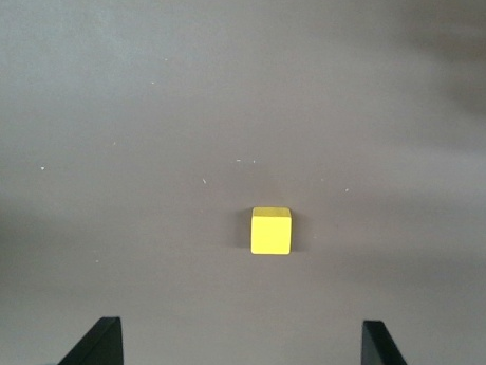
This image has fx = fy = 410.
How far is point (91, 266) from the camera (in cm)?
57.8
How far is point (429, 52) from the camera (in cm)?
52.1
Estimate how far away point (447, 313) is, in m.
0.592
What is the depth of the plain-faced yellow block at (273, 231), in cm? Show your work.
True size ≈ 4.9 cm
Edge pixels: (251, 231), (291, 231)
Apparent size = 291 − 251 = 40 px
Depth = focal length × true size / apparent size = 410 × 4.9 / 40 = 50.2 cm
